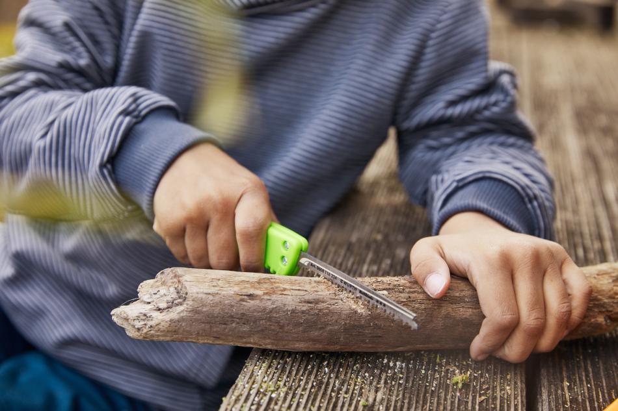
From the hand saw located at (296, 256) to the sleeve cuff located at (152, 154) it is 10.9 cm.
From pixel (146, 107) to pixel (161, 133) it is 2.3 cm.
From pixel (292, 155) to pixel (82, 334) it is 17.8 cm.
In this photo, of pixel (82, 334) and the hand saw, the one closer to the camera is the hand saw.
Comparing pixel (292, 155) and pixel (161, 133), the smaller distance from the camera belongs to pixel (161, 133).
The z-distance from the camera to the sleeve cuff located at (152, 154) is 49.0 cm.
